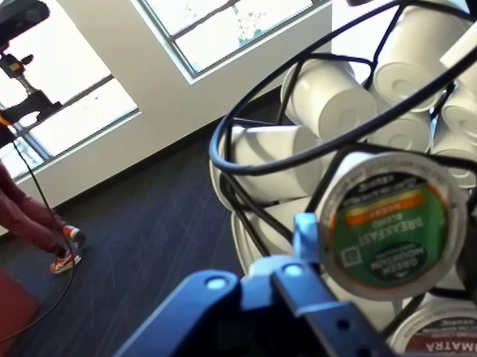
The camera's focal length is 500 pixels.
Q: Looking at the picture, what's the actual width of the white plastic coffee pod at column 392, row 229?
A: 4.7 cm or so.
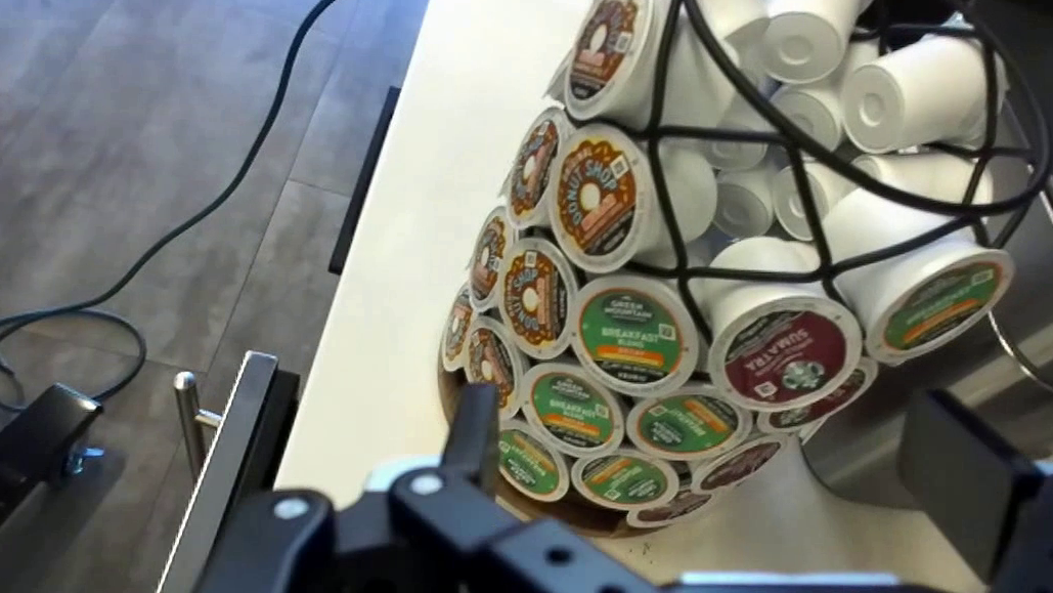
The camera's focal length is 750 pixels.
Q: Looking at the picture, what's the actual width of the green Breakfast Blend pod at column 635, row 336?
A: 4.7 cm or so.
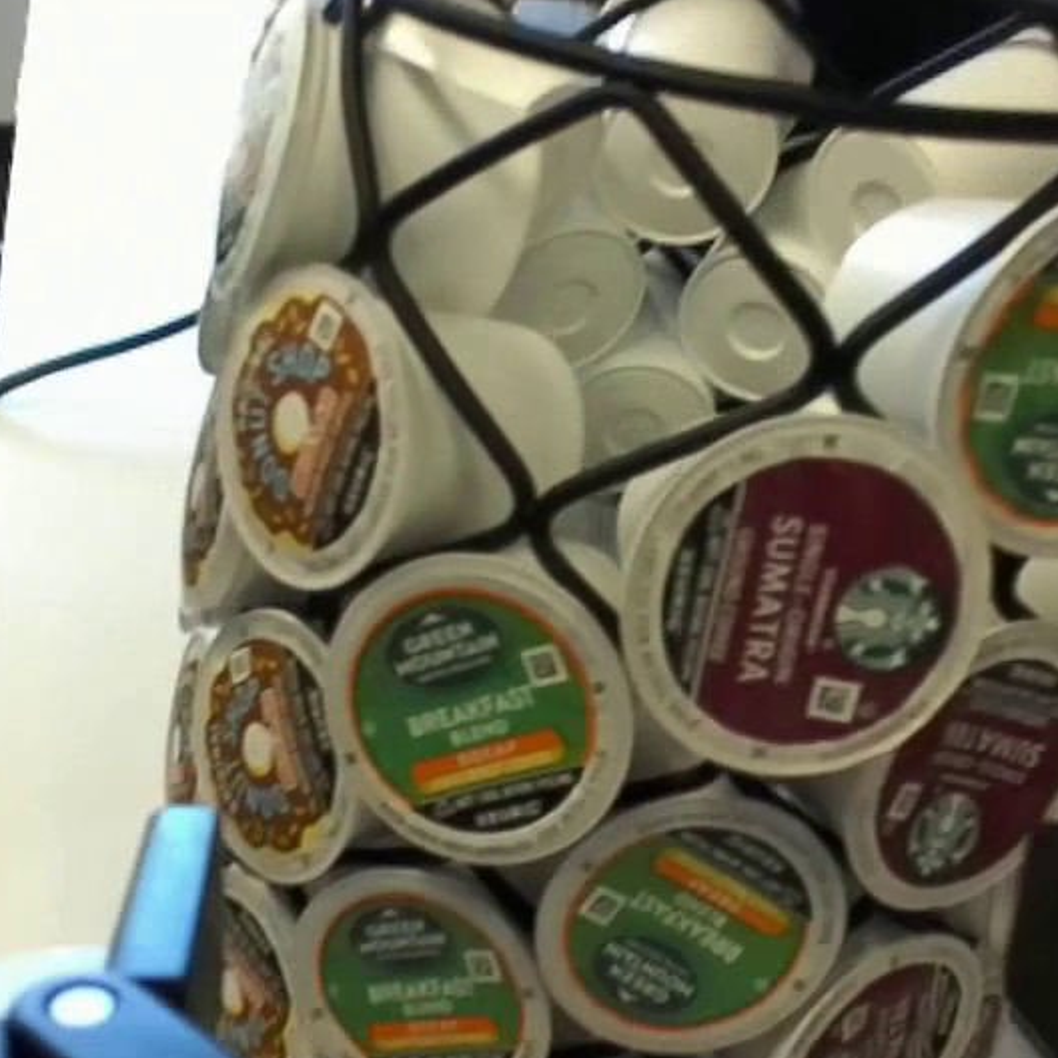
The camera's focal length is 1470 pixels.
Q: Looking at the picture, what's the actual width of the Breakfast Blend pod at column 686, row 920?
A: 4.9 cm or so.
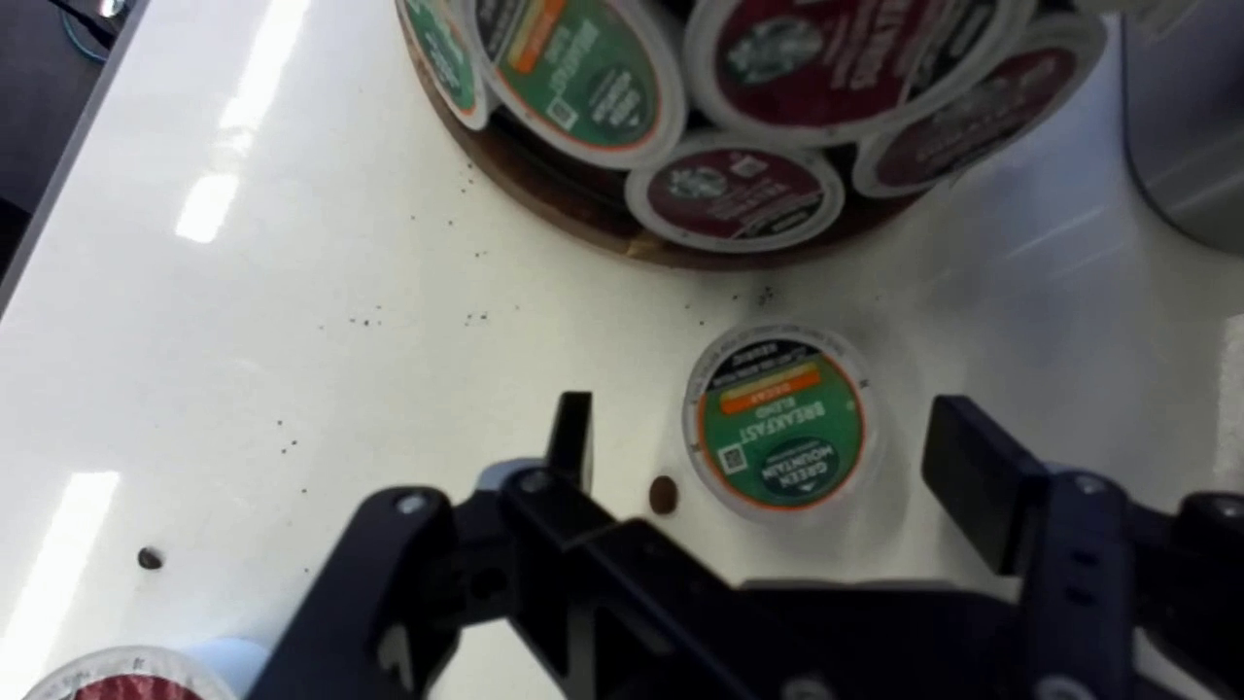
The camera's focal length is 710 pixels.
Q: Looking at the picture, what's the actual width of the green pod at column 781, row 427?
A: 4.4 cm or so.
